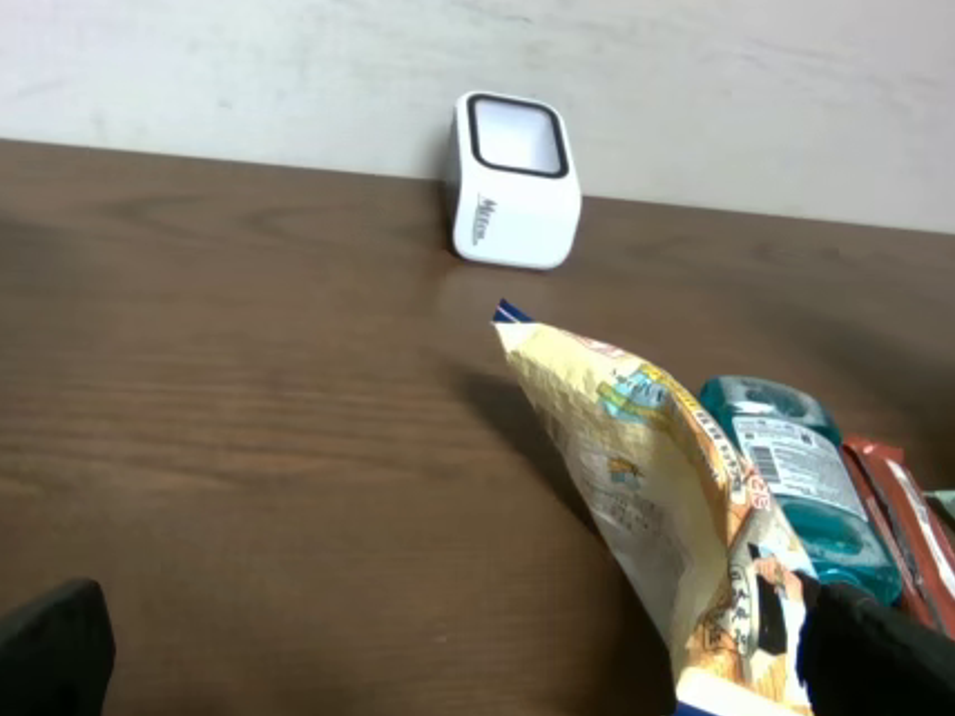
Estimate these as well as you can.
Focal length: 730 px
lateral gap from the gripper to the teal bottle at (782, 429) (centimeters) = 17 to the right
lateral gap from the gripper to the small white box-shaped scanner (centimeters) = 4 to the right
lateral gap from the gripper to the yellow snack bag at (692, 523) (centimeters) = 8 to the right
fingers to the yellow snack bag forward along the gripper's axis (centimeters) = 13
the teal bottle approach-axis distance ahead of gripper (centimeters) = 24
